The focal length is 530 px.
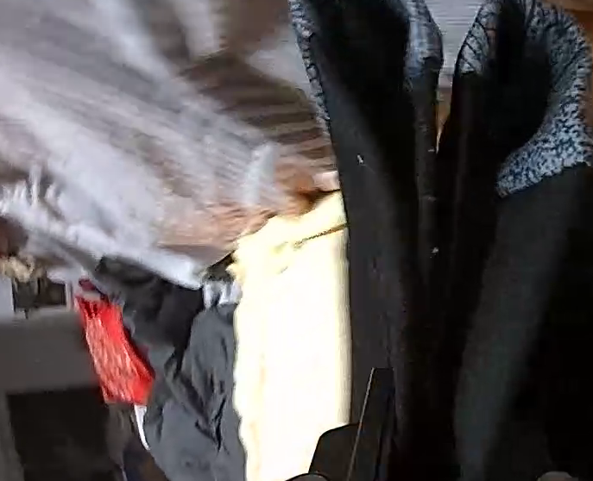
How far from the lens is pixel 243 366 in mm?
677

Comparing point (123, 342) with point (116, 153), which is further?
point (123, 342)

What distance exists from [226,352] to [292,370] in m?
0.349

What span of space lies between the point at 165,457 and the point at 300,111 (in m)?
1.052

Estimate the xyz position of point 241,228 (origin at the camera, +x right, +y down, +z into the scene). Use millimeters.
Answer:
(-63, -13, 608)

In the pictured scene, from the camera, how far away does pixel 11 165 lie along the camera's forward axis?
61.7cm

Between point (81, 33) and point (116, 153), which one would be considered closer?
point (81, 33)

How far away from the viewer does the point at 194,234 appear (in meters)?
0.635

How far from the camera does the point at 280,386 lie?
55.2 cm

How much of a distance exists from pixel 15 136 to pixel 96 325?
1.462 metres

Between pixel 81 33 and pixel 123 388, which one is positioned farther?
pixel 123 388

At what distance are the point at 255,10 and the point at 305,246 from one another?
0.301 m

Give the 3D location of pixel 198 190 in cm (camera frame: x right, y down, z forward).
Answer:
(-9.3, -4.5, 49.1)

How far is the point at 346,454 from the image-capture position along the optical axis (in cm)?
9.2

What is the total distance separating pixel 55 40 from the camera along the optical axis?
12.67 inches

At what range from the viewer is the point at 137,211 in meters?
0.605

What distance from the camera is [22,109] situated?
44.3cm

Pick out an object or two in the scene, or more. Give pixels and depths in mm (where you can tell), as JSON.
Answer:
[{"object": "pants", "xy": [424, 199]}, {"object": "dark grey shirt", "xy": [199, 406], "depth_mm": 999}]
